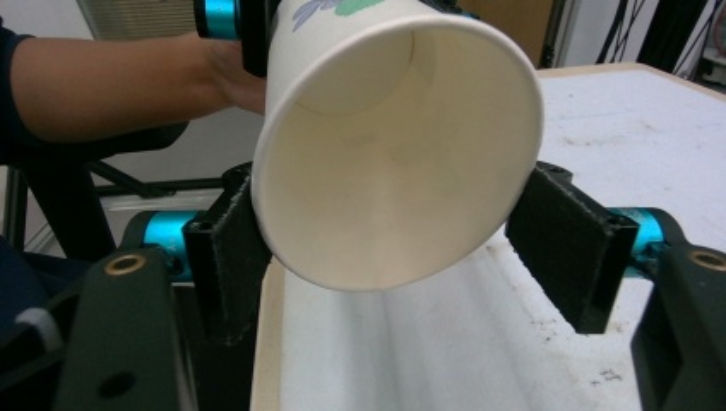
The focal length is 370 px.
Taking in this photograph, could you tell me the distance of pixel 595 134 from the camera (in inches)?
15.12

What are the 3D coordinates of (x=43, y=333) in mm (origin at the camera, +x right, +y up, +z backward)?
(-56, -22, -64)

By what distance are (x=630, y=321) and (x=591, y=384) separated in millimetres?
52

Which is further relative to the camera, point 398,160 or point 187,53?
point 187,53

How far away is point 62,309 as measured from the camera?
6.7cm

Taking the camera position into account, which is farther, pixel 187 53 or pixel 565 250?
pixel 187 53

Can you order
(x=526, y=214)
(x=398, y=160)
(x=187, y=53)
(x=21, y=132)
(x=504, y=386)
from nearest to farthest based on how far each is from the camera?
(x=526, y=214) → (x=398, y=160) → (x=504, y=386) → (x=187, y=53) → (x=21, y=132)

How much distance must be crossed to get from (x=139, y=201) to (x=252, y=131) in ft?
2.245

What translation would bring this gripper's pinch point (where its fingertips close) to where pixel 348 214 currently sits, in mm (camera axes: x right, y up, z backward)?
(-13, 3, -2)

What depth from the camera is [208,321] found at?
0.252ft

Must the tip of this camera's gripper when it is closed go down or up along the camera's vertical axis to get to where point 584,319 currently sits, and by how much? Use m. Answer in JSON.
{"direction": "down", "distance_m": 0.018}

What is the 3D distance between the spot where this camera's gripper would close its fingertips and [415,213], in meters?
0.010

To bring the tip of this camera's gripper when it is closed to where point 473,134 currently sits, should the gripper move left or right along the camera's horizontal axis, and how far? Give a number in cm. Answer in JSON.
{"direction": "right", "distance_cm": 2.2}

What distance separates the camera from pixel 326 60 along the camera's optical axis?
63 millimetres

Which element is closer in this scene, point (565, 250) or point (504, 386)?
point (565, 250)

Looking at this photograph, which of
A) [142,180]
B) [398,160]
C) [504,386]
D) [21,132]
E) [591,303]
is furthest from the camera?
[142,180]

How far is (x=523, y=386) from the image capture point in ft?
0.591

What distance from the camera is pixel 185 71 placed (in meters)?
0.290

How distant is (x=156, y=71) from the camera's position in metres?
0.293

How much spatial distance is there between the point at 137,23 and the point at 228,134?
59.9 centimetres

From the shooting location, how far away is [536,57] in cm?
190.6

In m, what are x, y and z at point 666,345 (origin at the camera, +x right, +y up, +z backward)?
(0.053, -0.024, -0.064)

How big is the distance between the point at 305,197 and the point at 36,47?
335 millimetres

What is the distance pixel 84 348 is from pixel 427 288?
200 mm

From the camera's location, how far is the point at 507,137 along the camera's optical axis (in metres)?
0.096

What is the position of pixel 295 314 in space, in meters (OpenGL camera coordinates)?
(-0.040, -0.065, -0.222)

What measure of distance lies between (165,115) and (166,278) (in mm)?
296
